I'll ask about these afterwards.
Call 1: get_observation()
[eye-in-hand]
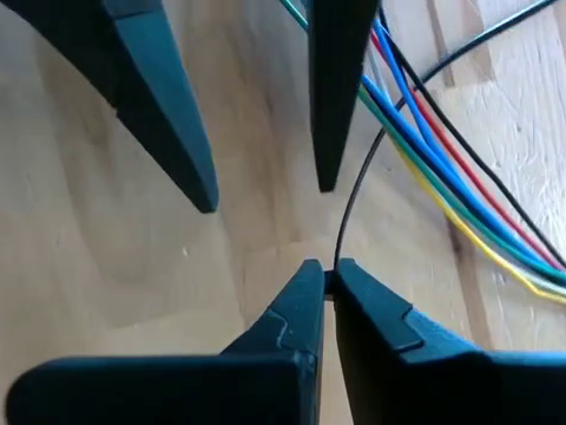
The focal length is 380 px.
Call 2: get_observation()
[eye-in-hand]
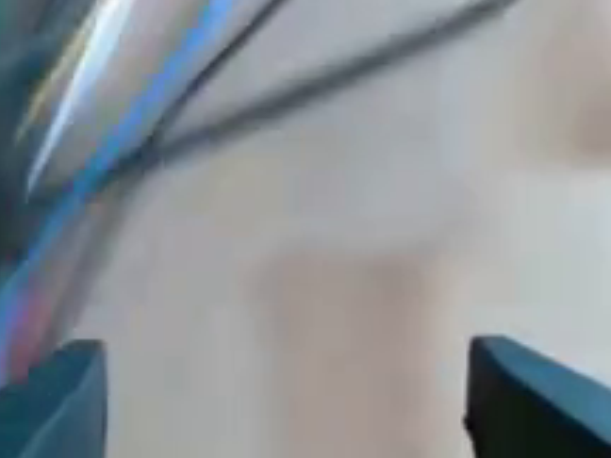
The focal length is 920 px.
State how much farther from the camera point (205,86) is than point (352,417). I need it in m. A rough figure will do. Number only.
0.04

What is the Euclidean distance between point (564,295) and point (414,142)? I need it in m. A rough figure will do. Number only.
0.05

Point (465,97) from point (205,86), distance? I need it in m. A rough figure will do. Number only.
0.06

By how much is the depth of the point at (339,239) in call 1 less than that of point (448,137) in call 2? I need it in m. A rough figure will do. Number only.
0.06

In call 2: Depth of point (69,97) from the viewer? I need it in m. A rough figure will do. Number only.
0.21

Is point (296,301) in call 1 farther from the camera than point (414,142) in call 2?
no

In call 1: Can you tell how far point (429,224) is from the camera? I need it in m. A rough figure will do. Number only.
0.16

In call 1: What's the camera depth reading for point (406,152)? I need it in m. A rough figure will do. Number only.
0.15

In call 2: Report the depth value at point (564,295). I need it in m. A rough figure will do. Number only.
0.19

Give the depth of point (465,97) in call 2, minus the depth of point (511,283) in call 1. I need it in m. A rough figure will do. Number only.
0.05

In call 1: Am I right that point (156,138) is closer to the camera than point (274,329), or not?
no

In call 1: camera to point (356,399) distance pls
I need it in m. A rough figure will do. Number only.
0.08

